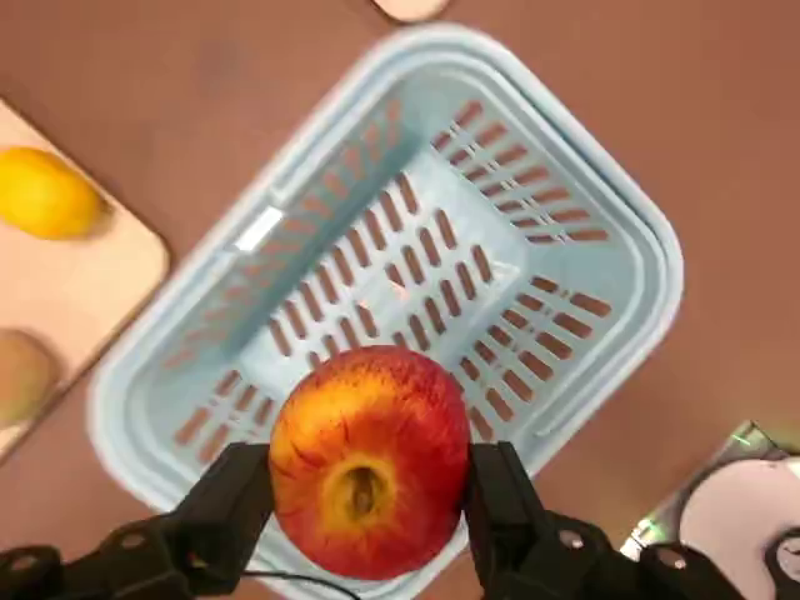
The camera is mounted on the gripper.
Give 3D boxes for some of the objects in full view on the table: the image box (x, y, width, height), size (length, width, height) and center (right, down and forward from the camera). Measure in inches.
light blue plastic basket: [90, 25, 592, 485], [12.4, 9.0, 7.1], [-0.4, 0.5, 14.2] in

